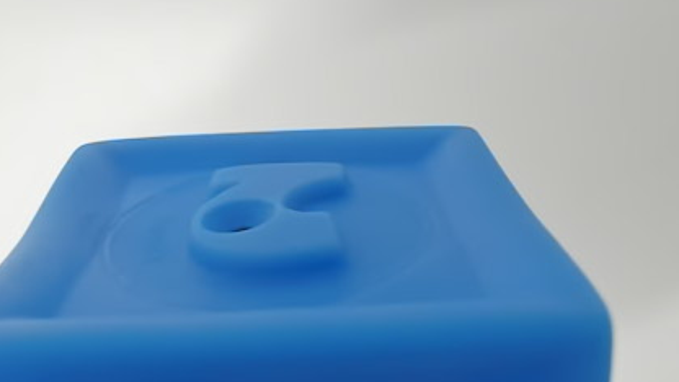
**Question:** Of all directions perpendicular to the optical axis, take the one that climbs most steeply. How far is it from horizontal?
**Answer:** 20°.

